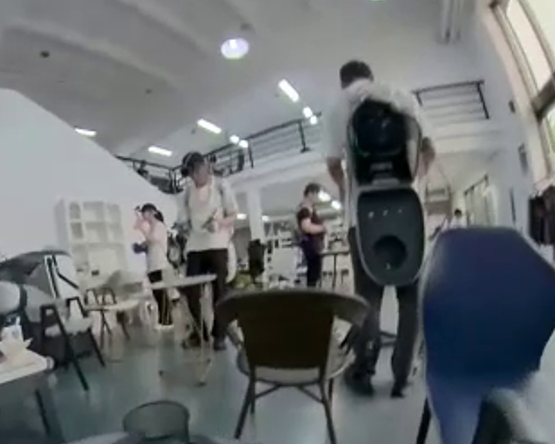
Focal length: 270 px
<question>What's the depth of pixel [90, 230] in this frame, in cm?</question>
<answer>336.4 centimetres</answer>
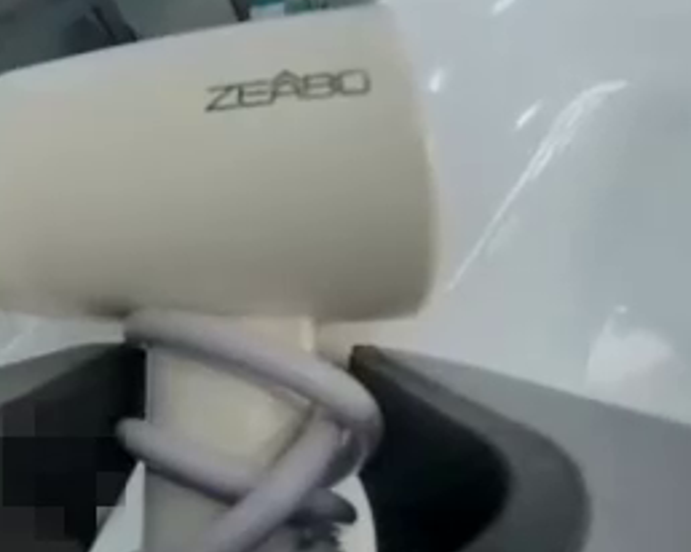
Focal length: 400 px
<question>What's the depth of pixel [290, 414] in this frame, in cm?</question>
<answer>8.5 centimetres</answer>
